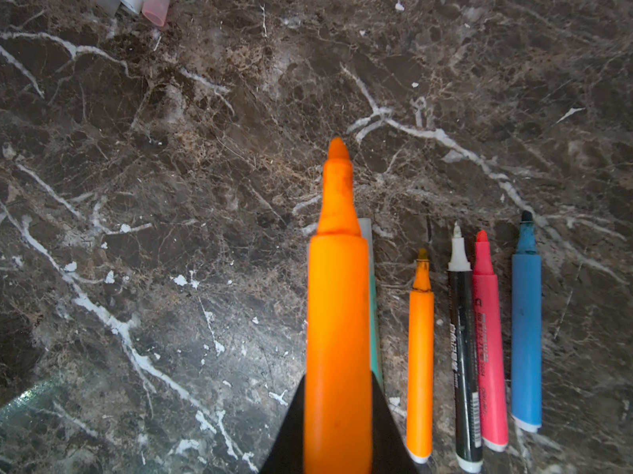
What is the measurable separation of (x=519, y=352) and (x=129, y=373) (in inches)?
11.03

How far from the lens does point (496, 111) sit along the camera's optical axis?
171mm

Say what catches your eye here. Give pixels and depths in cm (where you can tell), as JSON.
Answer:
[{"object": "blue pen", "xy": [526, 328], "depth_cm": 14.9}, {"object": "orange pen", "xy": [337, 286], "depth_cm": 6.3}, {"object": "red pen", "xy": [491, 340], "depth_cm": 15.3}, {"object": "black pen", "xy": [462, 349], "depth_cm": 15.7}, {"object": "green pen", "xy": [374, 328]}]

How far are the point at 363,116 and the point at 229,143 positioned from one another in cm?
10.5

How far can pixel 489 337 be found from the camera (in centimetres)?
15.3

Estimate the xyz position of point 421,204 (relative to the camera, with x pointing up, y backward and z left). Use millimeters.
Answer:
(21, -179, -74)

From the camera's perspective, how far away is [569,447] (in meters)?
0.152

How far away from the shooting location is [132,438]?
21.9 centimetres

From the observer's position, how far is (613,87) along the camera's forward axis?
6.13 inches

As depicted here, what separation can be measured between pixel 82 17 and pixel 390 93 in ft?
0.909

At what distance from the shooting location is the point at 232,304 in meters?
0.205

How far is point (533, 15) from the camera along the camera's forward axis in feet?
0.552

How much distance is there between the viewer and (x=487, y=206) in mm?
169

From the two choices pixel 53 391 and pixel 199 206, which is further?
pixel 53 391

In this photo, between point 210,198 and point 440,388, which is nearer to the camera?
point 440,388

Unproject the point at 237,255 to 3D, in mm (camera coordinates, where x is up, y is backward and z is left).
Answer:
(-13, -206, 59)

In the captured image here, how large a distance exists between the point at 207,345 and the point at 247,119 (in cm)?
16.4
